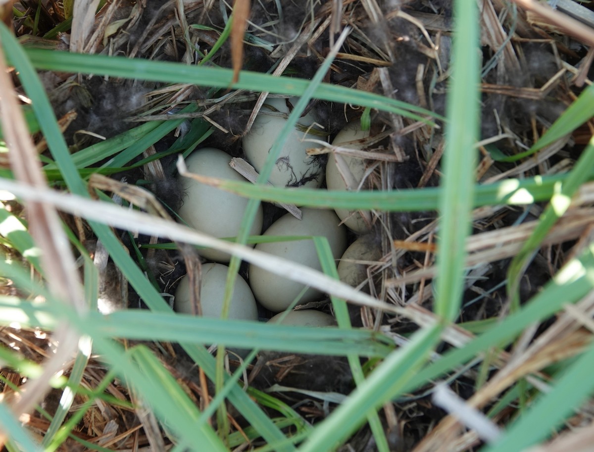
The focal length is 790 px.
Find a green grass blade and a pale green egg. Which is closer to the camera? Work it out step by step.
Green grass blade: pixel (211, 78), depth: about 30.7 cm
Pale green egg: pixel (214, 201), depth: about 38.0 cm
Depths: 30.7 < 38.0
Closer to the camera: green grass blade
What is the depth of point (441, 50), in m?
0.344
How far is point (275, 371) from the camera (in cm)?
35.2
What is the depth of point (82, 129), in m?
0.352
